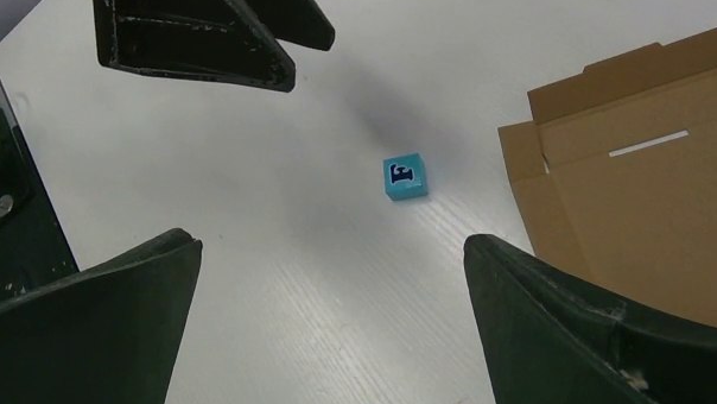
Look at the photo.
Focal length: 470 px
**Question:** Taking leftward in the camera view as positive, is the sideways position of the tiny blue cube at pixel <403, 171> minus that of the gripper positive or negative?
**Answer:** Negative.

**Question:** In a list sorted by decreasing x-coordinate, would an object exactly at the image centre come before or after the cardboard at pixel <629, 221>?
**Answer:** After.

